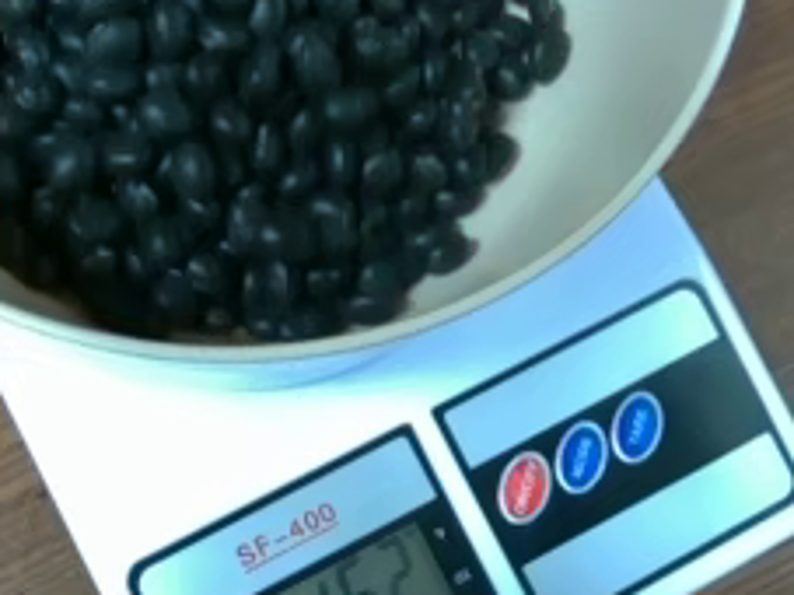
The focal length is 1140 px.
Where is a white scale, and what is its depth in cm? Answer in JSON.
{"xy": [379, 537], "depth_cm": 24.3}
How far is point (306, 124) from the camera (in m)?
0.218
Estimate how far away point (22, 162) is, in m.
0.217
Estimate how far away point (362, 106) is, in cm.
21.8
